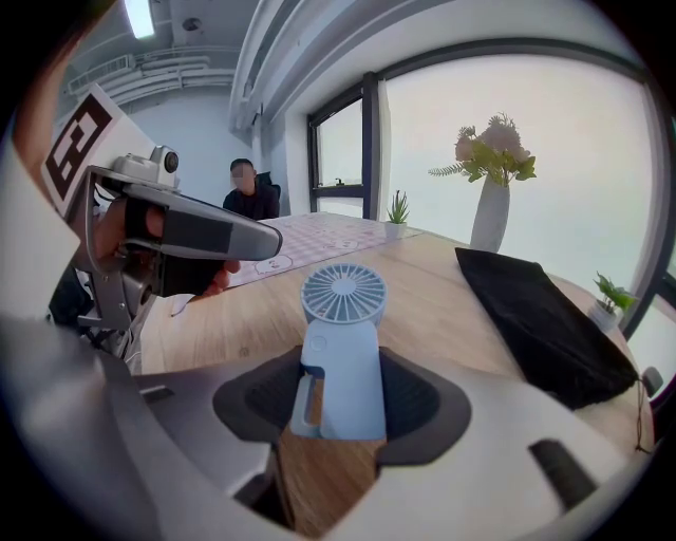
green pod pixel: Not found.
the small blue fan depth (from camera): 11.2 centimeters.
the point at column 208, row 338 or the point at column 299, row 245 nearer camera: The point at column 208, row 338.
viewer distance to the point at column 294, row 257: 34.3 centimeters.
